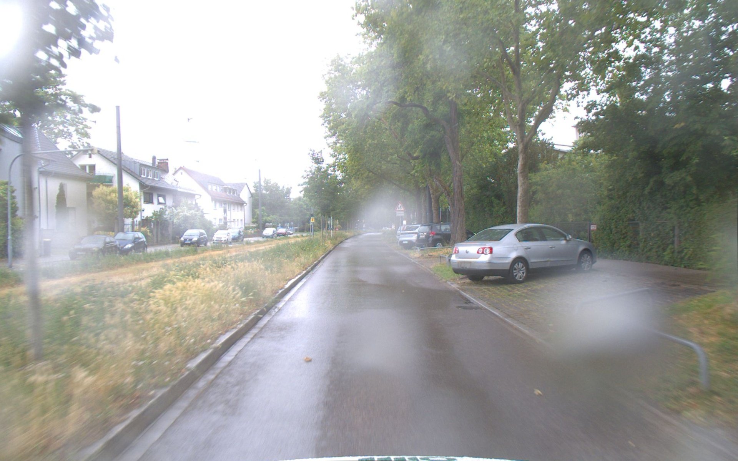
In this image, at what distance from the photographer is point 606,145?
2014 centimetres

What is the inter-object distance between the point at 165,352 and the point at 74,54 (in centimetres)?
292

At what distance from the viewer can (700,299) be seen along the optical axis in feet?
35.4

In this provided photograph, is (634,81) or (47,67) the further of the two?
(634,81)

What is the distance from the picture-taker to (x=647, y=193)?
18.6m

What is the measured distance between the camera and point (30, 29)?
5.13 meters

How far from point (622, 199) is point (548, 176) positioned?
8736 millimetres

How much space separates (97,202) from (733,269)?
56993 millimetres

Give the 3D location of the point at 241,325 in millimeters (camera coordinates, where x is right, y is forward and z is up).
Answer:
(-1917, 8875, -1345)

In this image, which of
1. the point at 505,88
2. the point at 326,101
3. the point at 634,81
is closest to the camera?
the point at 634,81

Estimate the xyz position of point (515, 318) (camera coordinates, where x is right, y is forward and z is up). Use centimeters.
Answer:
(239, 1059, -150)

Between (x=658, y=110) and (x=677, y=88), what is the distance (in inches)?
30.6

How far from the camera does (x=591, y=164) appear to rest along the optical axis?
31.3 metres

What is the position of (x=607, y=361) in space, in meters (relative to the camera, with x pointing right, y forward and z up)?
(2.61, 6.97, -1.44)

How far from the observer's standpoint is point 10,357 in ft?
16.6

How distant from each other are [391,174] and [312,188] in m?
19.3

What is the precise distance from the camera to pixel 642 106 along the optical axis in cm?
1886

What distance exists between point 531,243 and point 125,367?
12.5 meters

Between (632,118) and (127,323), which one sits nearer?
(127,323)

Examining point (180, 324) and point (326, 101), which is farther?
point (326, 101)

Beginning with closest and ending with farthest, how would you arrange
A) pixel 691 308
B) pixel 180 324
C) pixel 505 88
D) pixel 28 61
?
1. pixel 28 61
2. pixel 180 324
3. pixel 691 308
4. pixel 505 88

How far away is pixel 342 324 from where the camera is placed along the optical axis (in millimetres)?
10002

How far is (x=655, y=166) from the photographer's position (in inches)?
765
